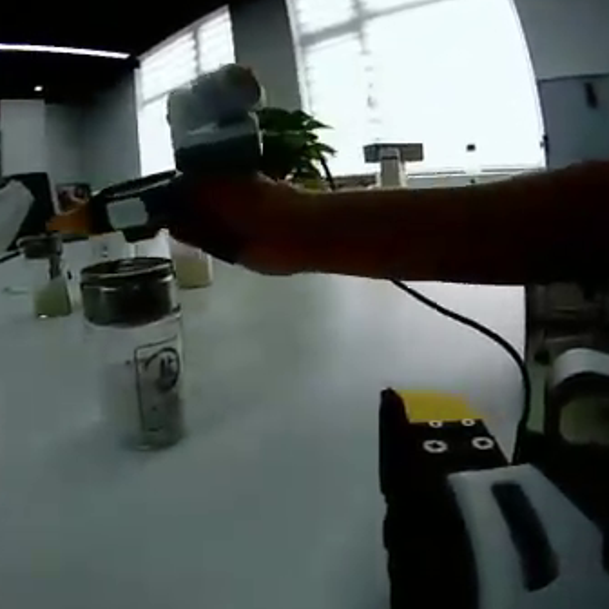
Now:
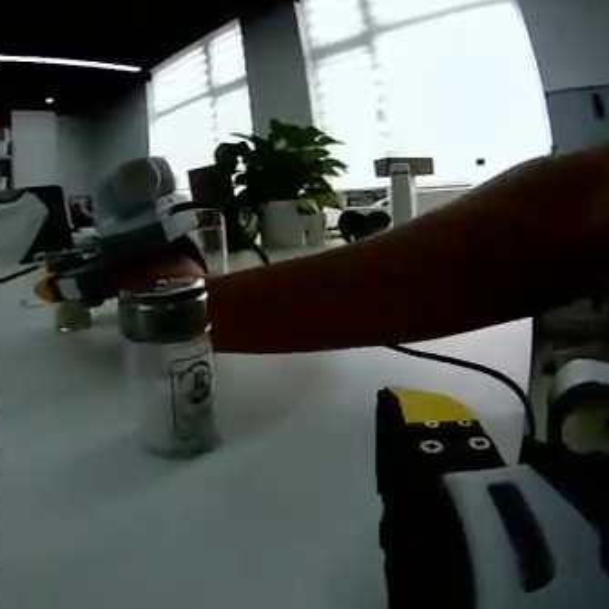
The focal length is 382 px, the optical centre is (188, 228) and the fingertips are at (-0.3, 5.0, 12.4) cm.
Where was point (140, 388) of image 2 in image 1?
[103, 376]
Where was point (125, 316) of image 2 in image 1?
[89, 298]
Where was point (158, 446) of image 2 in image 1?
[128, 437]
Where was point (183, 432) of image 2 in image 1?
[152, 422]
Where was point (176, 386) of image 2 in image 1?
[141, 374]
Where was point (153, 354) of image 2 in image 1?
[116, 339]
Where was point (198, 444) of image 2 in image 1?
[166, 436]
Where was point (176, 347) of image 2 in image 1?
[141, 331]
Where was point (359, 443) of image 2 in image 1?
[351, 434]
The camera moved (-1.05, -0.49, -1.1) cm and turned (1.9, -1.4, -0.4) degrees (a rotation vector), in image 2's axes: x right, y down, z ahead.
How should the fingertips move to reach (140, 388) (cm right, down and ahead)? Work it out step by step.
Match in image 1: (103, 376)
Lens distortion: too large to triangulate
Estimated depth ~ 17.0 cm
Right of the camera ~ -2.3 cm
Down from the camera ~ 7.7 cm
Offset = (right, down, depth) - fingertips = (-2.3, 7.7, 17.0) - (-0.3, 5.0, 12.4) = (-2.0, 2.7, 4.6) cm
Between the fingers? no
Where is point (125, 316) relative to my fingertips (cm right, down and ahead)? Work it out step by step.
Match in image 1: (89, 298)
Lens distortion: too large to triangulate
Estimated depth ~ 17.0 cm
Right of the camera = (x - centre x) * depth / focal length = (125 - 188) * 17.0 / 382 = -2.8 cm
Down from the camera = (y - centre y) * depth / focal length = (316 - 228) * 17.0 / 382 = 3.9 cm
Offset = (right, down, depth) - fingertips = (-2.8, 3.9, 17.0) - (-0.3, 5.0, 12.4) = (-2.5, -1.1, 4.6) cm
Between the fingers? no
